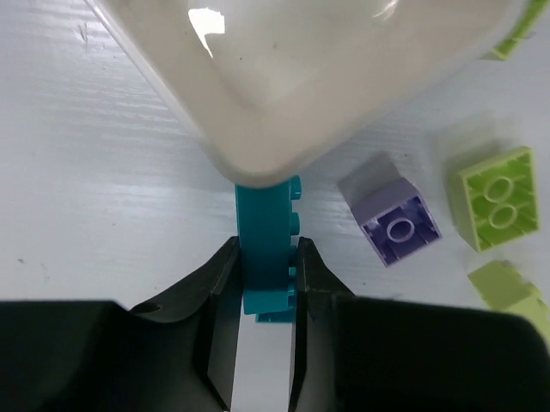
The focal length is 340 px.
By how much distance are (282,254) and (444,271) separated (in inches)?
4.98

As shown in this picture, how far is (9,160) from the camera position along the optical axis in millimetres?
159

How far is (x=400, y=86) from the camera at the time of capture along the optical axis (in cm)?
10.1

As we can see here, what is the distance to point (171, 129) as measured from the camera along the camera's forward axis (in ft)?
0.514

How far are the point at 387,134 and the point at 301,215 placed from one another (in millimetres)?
59

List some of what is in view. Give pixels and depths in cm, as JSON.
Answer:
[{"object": "purple lego", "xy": [394, 225], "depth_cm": 16.7}, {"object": "cyan lego", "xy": [266, 210], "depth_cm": 12.3}]

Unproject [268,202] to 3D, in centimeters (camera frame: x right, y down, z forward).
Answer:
(-0.2, -0.2, 12.2)

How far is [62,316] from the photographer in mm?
34

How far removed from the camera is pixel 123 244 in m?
0.183

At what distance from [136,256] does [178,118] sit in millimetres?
115

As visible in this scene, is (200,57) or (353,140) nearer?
(200,57)

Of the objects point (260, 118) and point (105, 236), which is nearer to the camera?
point (260, 118)

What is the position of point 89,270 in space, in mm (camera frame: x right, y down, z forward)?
(-105, 35, 190)

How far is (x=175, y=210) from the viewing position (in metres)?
0.176

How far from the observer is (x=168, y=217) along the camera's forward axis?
6.98 inches

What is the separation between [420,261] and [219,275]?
14.4 cm

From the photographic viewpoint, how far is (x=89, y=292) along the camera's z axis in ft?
0.645

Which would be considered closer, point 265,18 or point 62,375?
point 62,375
